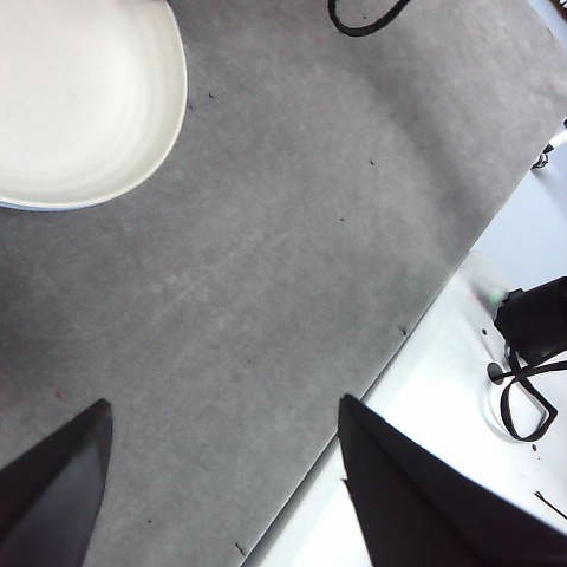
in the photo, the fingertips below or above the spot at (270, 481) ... above
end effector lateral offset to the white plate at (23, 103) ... 128 millimeters left
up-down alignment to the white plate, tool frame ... 59 millimeters up
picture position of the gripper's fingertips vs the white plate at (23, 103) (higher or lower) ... lower
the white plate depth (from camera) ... 336 millimeters
